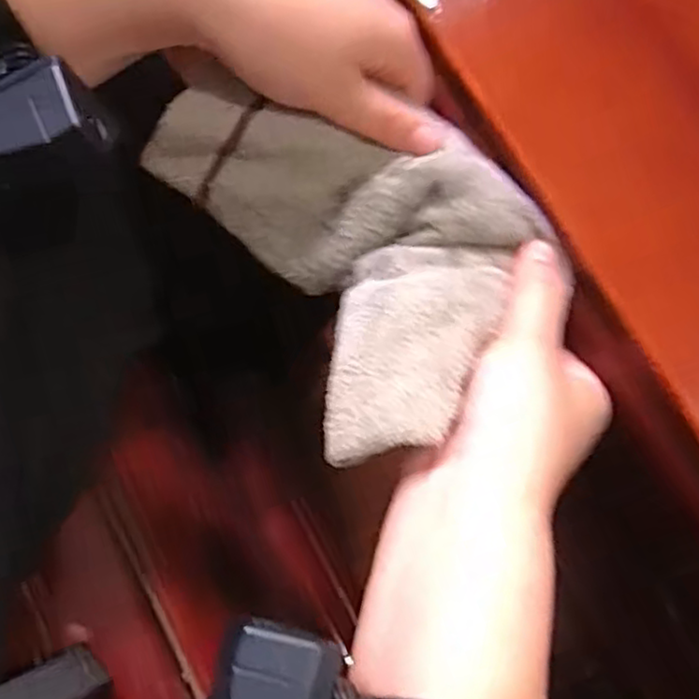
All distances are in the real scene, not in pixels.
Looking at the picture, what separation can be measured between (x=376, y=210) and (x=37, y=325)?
0.527 feet

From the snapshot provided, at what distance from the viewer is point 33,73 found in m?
0.223

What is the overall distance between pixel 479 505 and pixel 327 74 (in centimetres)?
16.1

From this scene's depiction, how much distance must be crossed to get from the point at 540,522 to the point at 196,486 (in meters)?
0.254

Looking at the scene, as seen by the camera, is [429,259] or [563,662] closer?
[429,259]

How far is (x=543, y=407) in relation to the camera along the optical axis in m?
0.240

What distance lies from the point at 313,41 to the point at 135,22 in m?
0.060

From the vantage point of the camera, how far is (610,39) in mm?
291

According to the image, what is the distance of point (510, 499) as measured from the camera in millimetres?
225

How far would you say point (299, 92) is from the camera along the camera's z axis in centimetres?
26.1

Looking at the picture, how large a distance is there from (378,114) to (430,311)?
8.1 centimetres

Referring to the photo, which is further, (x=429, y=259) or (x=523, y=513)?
(x=429, y=259)

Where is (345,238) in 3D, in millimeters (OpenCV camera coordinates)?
(-1, -45, 286)

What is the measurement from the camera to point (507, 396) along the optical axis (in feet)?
0.794

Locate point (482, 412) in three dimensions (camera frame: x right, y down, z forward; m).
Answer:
(0.046, 0.022, 0.242)

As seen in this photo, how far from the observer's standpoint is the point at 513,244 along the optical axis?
0.933 ft

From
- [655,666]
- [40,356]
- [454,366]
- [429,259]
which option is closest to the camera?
[454,366]

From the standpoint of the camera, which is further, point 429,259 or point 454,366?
point 429,259

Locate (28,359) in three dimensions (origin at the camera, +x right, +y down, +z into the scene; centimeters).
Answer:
(-14.2, 0.4, 31.6)

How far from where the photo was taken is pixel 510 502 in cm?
22.4

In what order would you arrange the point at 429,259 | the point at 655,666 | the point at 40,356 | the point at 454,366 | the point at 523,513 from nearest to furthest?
the point at 523,513 < the point at 454,366 < the point at 429,259 < the point at 40,356 < the point at 655,666

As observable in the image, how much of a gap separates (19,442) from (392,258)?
18.9 centimetres

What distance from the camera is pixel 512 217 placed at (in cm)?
28.0
